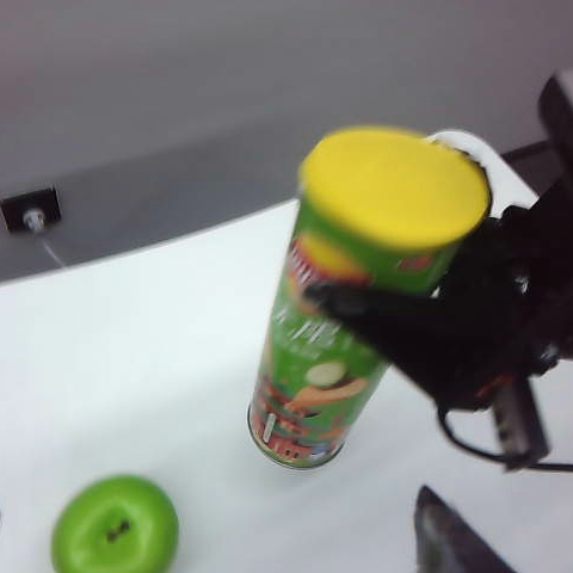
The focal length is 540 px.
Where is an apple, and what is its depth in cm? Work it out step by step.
Pixel: (116, 541)
Opposite edges: (56, 524), (177, 524)
Apparent size = 177 - 56 = 121 px
Actual size ≈ 7.5 cm
Depth = focal length · actual size / apparent size = 540 · 7.5 / 121 = 33.5 cm
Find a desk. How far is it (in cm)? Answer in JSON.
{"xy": [43, 382], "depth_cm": 44.5}
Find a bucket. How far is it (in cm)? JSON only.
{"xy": [334, 359], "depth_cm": 26.0}
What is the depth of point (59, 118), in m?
0.77
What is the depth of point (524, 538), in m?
0.44
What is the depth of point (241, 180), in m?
1.10
